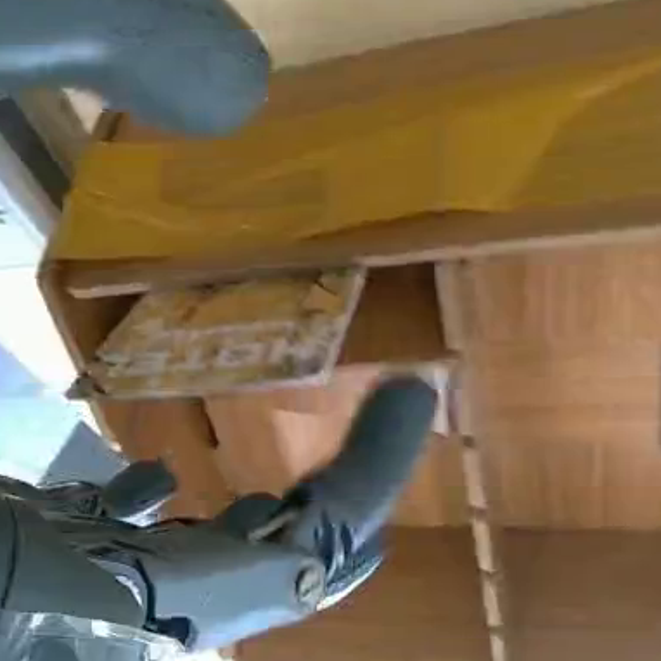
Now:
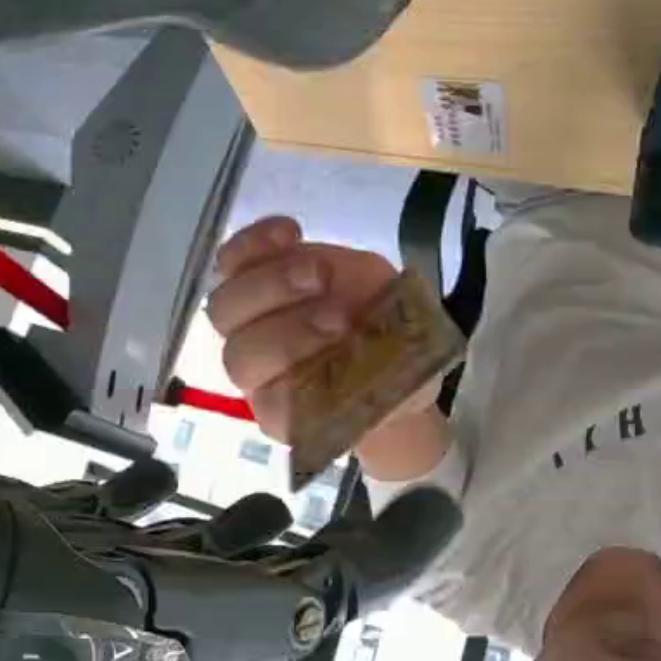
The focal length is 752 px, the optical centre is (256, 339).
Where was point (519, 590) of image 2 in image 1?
out of view
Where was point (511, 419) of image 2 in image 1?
out of view
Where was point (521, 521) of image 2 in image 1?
out of view
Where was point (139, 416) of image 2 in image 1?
out of view
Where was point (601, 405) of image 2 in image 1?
out of view
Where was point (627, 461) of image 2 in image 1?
out of view
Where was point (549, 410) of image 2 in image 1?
out of view
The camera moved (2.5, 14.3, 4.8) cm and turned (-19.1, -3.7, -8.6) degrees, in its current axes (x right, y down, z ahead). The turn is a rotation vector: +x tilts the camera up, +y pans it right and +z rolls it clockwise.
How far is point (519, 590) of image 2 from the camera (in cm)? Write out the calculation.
Same point in image 1: out of view, so can't triangulate
Estimated depth ≈ 75.7 cm
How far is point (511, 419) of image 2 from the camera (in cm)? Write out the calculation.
Same point in image 1: out of view, so can't triangulate
Estimated depth ≈ 79.4 cm
